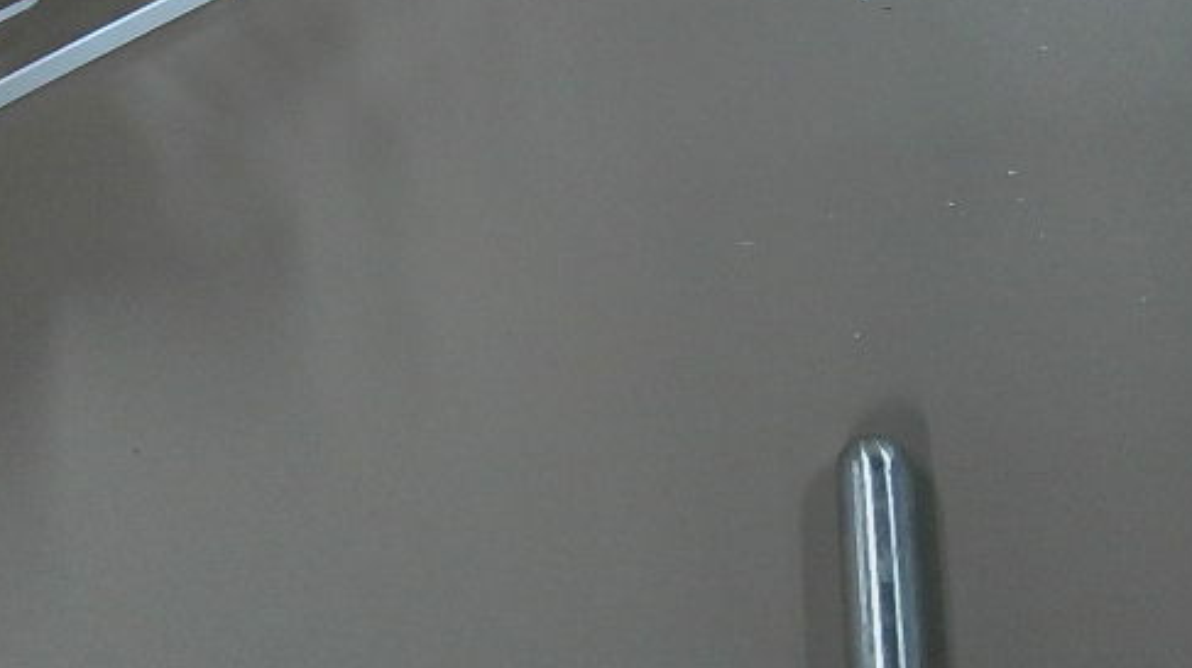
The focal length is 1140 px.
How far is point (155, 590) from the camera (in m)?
0.357
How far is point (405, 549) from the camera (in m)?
0.364
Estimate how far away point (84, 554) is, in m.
0.359
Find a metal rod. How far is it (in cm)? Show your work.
Pixel: (877, 485)
Opposite edges: (849, 614), (919, 610)
Apparent size = √((919 - 849)² + (614 - 610)²) = 70 px
Real size ≈ 2.2 cm
Distance from the camera = focal length × real size / apparent size = 1140 × 2.2 / 70 = 35.8 cm
